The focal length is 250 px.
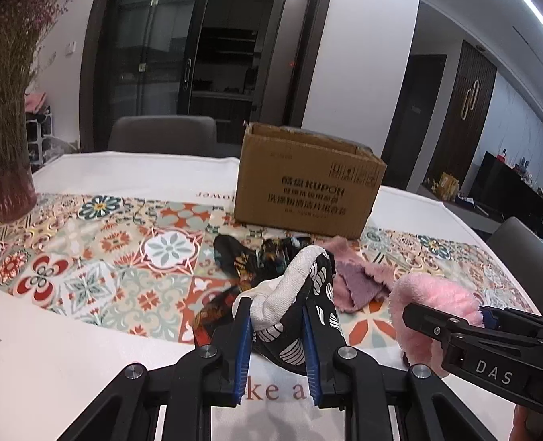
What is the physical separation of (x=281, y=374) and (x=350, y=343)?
0.093 metres

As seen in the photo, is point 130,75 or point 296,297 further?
point 130,75

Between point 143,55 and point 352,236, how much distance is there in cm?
171.0

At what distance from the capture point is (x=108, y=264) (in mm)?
283

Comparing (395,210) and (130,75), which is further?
(130,75)

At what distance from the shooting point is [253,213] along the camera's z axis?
1.349 ft

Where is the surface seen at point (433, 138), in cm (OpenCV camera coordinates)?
(185.9, -100.4, 231.1)

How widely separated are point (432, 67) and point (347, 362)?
366.3 centimetres

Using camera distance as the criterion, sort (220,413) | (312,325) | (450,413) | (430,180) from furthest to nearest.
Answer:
(430,180) → (220,413) → (312,325) → (450,413)

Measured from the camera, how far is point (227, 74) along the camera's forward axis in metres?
3.140

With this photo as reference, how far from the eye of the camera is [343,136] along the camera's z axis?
58.84 inches

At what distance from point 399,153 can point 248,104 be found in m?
2.244

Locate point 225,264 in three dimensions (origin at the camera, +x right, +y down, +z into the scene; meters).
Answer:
(-0.063, 0.059, 0.328)

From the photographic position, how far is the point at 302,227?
0.425 metres

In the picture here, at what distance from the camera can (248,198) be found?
398 mm

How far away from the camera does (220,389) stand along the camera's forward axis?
0.059m

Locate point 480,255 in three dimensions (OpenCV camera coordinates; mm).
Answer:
(600, 82, 514)

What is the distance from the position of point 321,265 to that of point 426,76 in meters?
3.678

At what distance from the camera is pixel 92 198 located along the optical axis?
42.0 centimetres

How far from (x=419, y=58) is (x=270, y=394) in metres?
4.055

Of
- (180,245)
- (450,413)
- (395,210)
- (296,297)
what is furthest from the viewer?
(395,210)

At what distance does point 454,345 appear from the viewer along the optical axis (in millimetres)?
82

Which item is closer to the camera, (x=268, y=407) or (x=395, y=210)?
(x=268, y=407)
